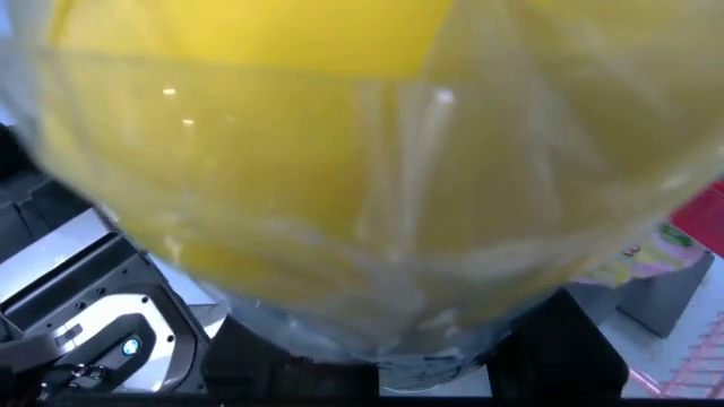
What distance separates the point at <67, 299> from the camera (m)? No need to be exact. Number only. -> 0.41
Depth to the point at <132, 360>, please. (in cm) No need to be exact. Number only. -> 39
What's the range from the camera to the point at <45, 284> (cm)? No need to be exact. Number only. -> 41
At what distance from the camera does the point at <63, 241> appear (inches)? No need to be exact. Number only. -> 17
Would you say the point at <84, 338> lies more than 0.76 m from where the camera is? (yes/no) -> no
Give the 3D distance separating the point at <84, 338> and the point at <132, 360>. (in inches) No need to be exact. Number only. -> 2
